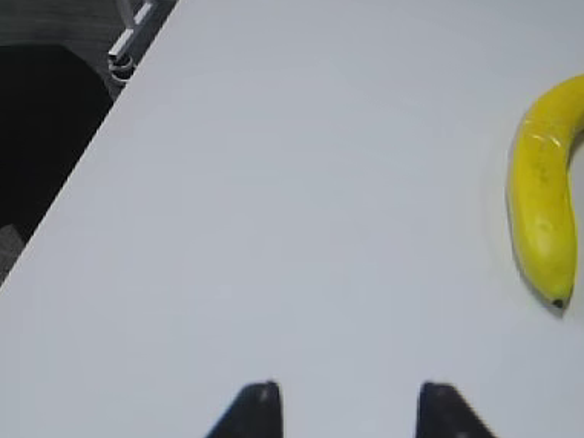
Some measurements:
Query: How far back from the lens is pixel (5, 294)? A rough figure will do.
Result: About 413mm.
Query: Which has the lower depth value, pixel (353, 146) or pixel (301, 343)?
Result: Looks like pixel (301, 343).
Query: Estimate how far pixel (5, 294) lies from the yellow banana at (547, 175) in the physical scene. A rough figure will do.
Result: Roughly 290mm.
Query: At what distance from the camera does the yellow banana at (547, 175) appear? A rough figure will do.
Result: That's 372mm.
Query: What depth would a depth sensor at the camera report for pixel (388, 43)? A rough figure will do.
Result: About 505mm from the camera.
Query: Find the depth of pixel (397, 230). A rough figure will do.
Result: The camera is 401mm from pixel (397, 230).
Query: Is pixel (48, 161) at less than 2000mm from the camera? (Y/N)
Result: Y
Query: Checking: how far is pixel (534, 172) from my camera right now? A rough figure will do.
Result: 375mm or so.
